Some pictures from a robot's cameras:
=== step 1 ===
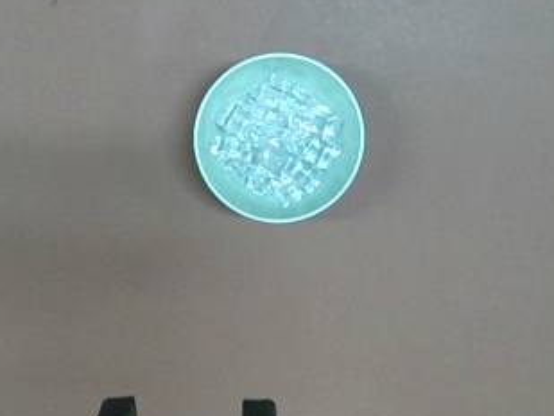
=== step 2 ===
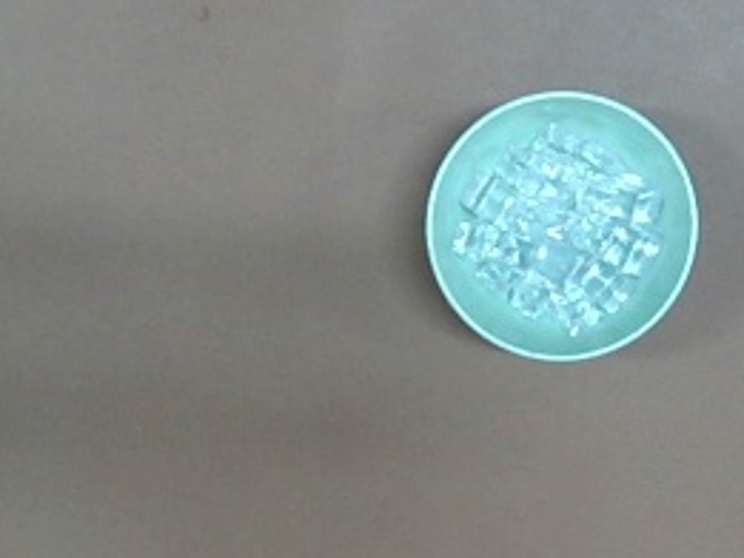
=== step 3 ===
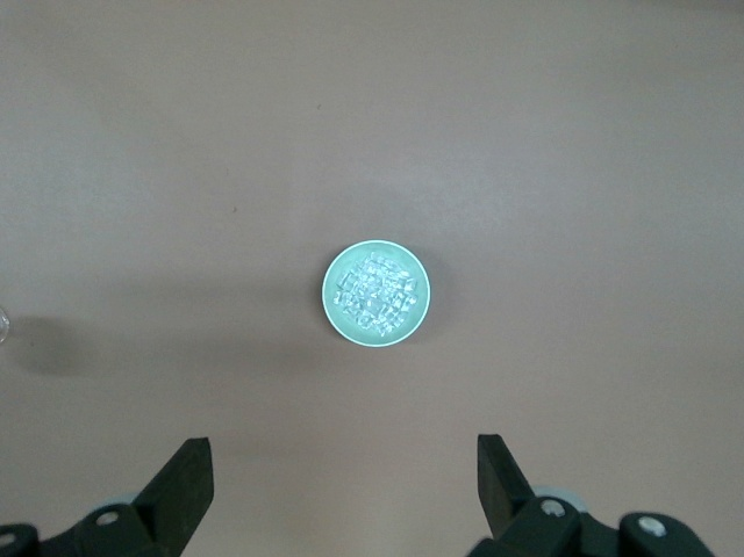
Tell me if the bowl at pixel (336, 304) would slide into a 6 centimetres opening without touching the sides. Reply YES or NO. NO
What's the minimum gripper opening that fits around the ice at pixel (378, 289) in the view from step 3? about 9.7 centimetres
